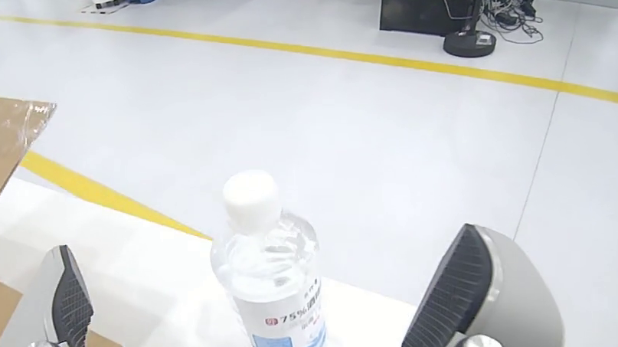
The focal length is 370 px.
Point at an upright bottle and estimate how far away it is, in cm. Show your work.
Pixel: (272, 287)
Opposite edges: (226, 292), (317, 246)
Span in the image = sqrt((317 - 226)^2 + (292 - 246)^2) = 102 px
Real span: about 5.9 cm
Distance = focal length * real span / span in the image = 370 * 5.9 / 102 = 21.4 cm
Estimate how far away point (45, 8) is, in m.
3.70
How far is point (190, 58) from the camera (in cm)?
240.9
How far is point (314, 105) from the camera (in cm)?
181.8
